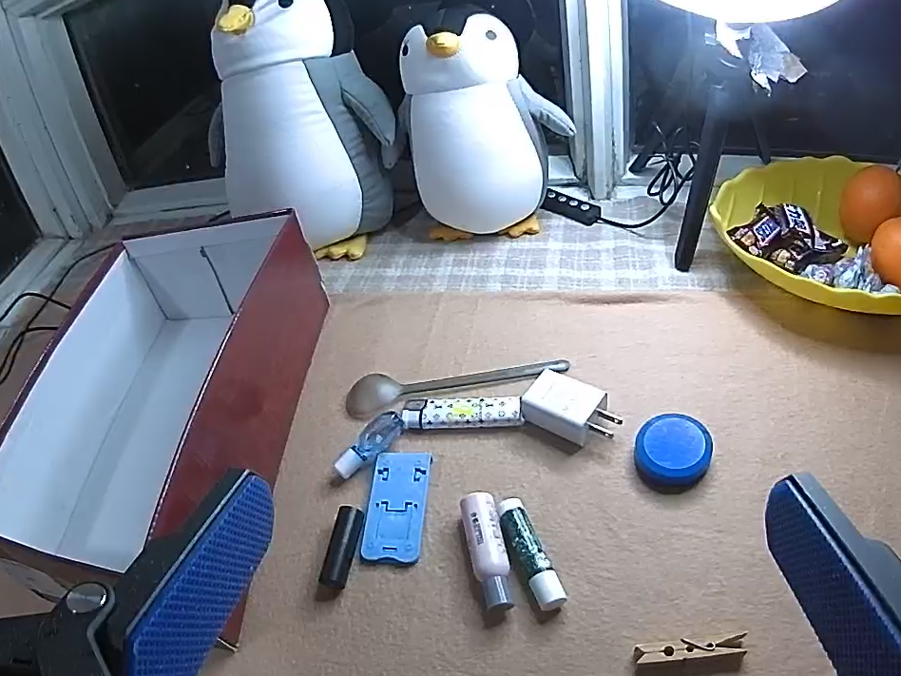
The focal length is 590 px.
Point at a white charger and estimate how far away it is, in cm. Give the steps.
Location: (564, 406)
Endpoints: (528, 389), (611, 429)
Size in the image = √((611 − 528)² + (429 − 389)²) = 92 px
True size ≈ 6.4 cm
Depth = focal length × true size ÷ size in the image = 590 × 6.4 ÷ 92 = 41.0 cm
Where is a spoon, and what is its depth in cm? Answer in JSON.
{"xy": [373, 393], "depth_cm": 42.3}
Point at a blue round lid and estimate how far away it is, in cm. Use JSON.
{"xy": [675, 449], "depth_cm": 35.3}
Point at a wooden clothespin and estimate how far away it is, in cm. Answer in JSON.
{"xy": [680, 655], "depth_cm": 25.7}
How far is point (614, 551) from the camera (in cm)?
31.9
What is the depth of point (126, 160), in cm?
70.5
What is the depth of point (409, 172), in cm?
59.2
